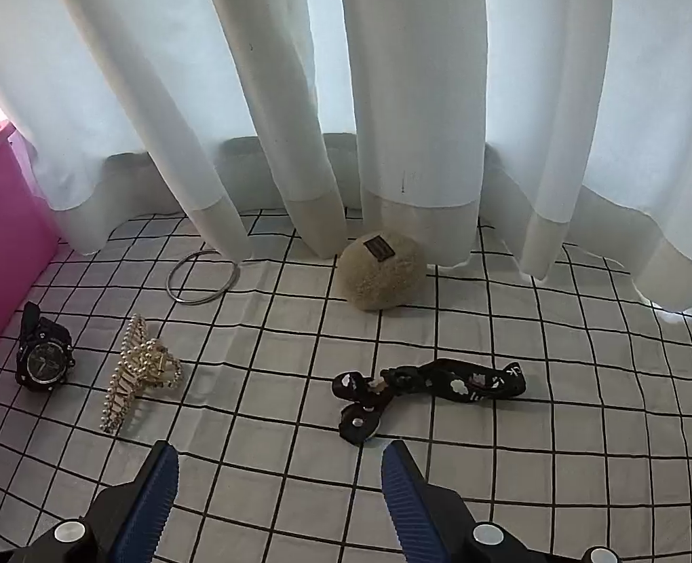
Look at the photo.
Q: For this image, determine the depth of the spot at (497, 332). Measure in millimetres.
A: Roughly 329 mm.
Q: Depth to the spot at (45, 246), please. Measure in millimetres.
A: Roughly 417 mm.
Q: Give me the range from the camera to the spot at (527, 140). Measure in millimetres.
A: Roughly 314 mm.
